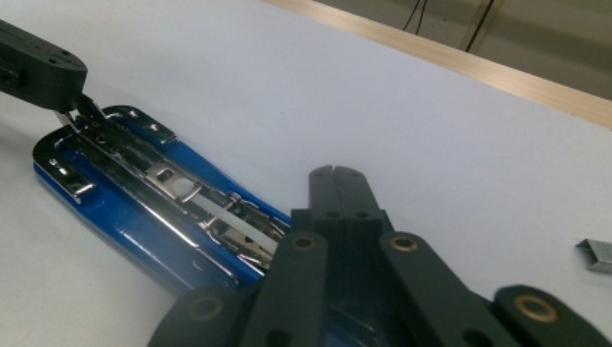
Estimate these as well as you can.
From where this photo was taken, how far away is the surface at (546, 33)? ~110.2 cm.
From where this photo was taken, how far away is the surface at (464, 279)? ~13.9 cm.
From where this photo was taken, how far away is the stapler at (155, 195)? ~12.5 cm.
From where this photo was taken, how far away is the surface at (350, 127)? ~20.3 cm.
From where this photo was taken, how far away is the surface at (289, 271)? ~6.1 cm.
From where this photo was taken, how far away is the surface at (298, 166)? ~17.6 cm.
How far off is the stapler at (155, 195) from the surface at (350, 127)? ~12.4 cm.
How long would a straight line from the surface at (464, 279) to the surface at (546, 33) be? ~135.2 cm.
